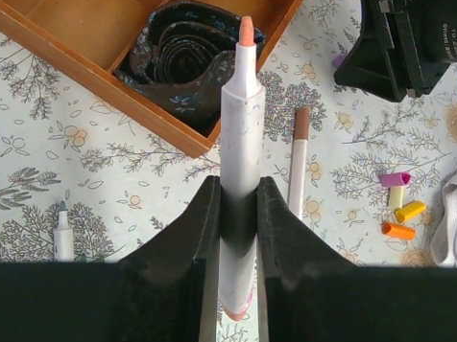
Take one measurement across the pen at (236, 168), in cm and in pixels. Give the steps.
Real size ≈ 1.1 cm
Opposite edges: (221, 168), (258, 168)
Size in pixels = 258 - 221 = 37 px
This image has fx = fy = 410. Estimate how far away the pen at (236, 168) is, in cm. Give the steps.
Distance from the camera = focal length * real size / size in pixels = 410 * 1.1 / 37 = 12.2 cm
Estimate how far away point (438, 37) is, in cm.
29.4
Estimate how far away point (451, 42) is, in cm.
28.8
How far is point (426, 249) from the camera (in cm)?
41.0
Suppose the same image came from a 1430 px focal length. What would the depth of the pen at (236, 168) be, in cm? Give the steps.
Distance from the camera = focal length * real size / size in pixels = 1430 * 1.1 / 37 = 42.5 cm
